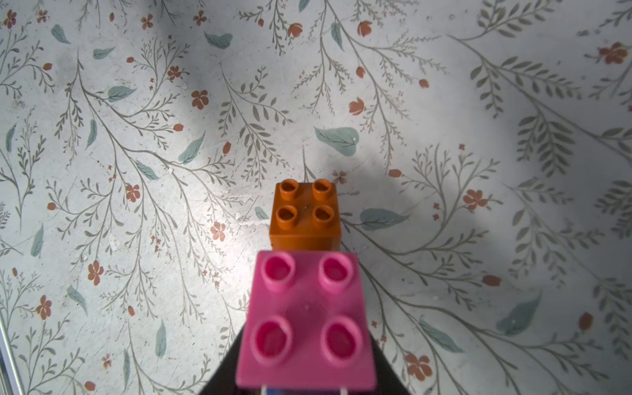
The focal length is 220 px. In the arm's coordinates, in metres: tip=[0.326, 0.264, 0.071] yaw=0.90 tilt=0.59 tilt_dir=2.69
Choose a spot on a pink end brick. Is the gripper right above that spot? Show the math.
Pink end brick: pixel (306, 343)
Going straight down, the gripper lands at: (321, 280)
Gap right in the image ≈ 0.006 m (measured parallel to the ground, though from here the point appears left of the landing spot)
Gap up in the image ≈ 0.011 m (measured parallel to the ground, though from here the point appears below the landing spot)
Image right, in the arm's axes = (cos(yaw), sin(yaw)) = (cos(0.90), sin(0.90)) = (0.622, 0.783)
Image up, in the arm's axes = (-sin(yaw), cos(yaw)) = (-0.783, 0.622)
Move = gap right · image right + gap up · image up = 0.006 · (0.622, 0.783) + 0.011 · (-0.783, 0.622) = (-0.005, 0.012) m
Target = tip + move = (0.326, 0.264) + (-0.005, 0.012) = (0.321, 0.276) m
Length of the move = √((-0.005)² + 0.012²) = 0.013 m
Lined up (within 0.02 m)? 0.013 < 0.02, so yes
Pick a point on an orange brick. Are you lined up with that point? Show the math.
Orange brick: pixel (306, 217)
Going straight down, the gripper lands at: (321, 280)
Gap right in the image ≈ -0.002 m
Gap up in the image ≈ 0.041 m
Image right, in the arm's axes = (cos(yaw), sin(yaw)) = (cos(0.90), sin(0.90)) = (0.622, 0.783)
Image up, in the arm's axes = (-sin(yaw), cos(yaw)) = (-0.783, 0.622)
Move = gap right · image right + gap up · image up = -0.002 · (0.622, 0.783) + 0.041 · (-0.783, 0.622) = (-0.033, 0.024) m
Target = tip + move = (0.326, 0.264) + (-0.033, 0.024) = (0.293, 0.288) m
Length of the move = √((-0.033)² + 0.024²) = 0.041 m
Lined up (within 0.02 m)? 0.041 ≥ 0.02, so no
